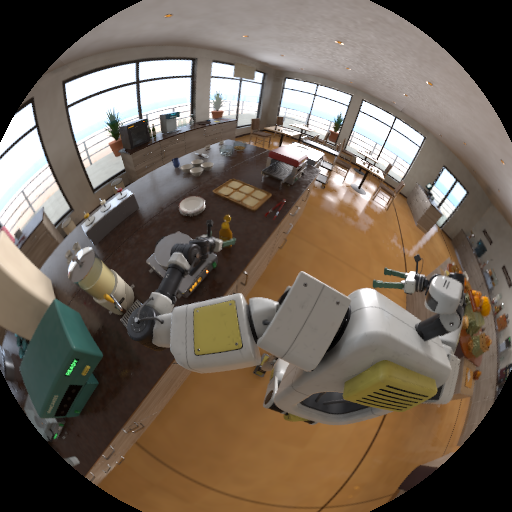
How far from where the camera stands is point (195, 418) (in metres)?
0.937

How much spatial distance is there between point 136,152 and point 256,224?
2.646 m

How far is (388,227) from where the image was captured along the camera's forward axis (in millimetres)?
2969

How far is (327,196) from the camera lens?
3.162m

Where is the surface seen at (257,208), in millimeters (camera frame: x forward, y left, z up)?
(1190, -11, 344)

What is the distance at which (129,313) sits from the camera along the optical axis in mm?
638

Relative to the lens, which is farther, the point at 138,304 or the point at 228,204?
the point at 228,204

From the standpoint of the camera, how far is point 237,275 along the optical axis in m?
0.877

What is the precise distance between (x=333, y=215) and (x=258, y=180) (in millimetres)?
1915

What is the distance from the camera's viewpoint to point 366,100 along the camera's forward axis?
3094 millimetres

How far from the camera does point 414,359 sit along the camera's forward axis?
0.170 m

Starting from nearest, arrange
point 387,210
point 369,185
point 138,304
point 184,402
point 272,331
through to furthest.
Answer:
point 272,331 < point 138,304 < point 184,402 < point 387,210 < point 369,185

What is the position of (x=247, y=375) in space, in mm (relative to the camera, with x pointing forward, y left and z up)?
(1268, 77, -1088)

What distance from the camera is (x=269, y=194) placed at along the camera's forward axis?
1.327 m

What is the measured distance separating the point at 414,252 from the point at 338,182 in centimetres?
259.5

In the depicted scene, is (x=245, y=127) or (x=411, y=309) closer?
(x=411, y=309)

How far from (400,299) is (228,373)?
264.1cm

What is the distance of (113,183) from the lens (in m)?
2.139

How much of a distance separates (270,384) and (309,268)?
1586 mm

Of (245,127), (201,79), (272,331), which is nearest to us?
(272,331)

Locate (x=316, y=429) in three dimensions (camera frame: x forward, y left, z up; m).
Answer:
(0.939, -0.591, -1.696)

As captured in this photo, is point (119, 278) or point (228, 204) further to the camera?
point (228, 204)

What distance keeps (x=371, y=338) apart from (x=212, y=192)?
136.7 centimetres
